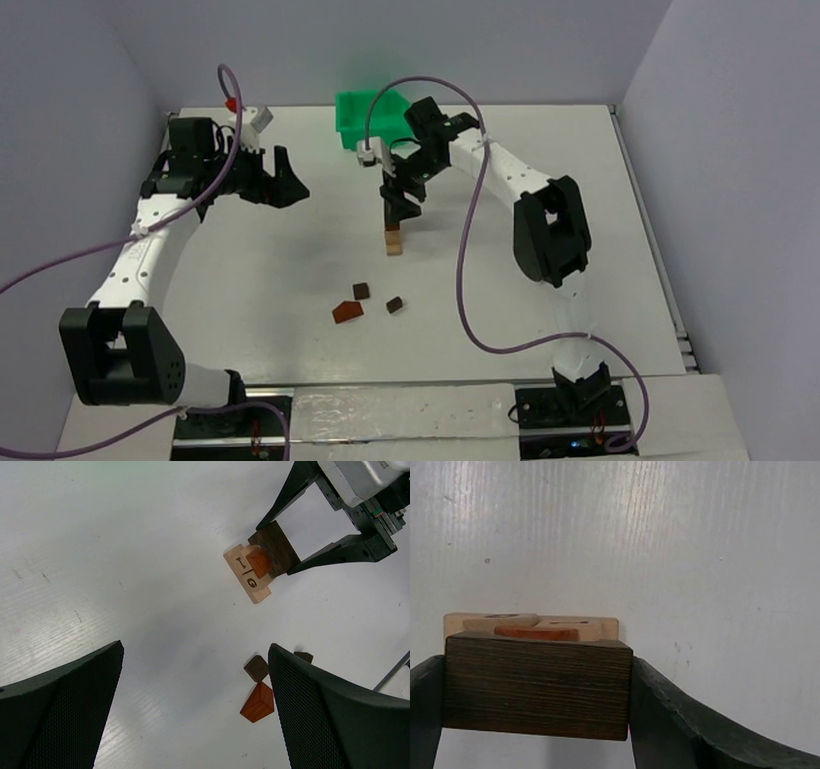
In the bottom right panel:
Grasp planning: width of the dark brown block at [538, 686] in mm?

29 millimeters

Which of these two is further from the camera: the dark brown block at [538, 686], the tan base block at [466, 619]?

the tan base block

Can you estimate how long the dark brown block at [538, 686] is in mm?

58 millimeters

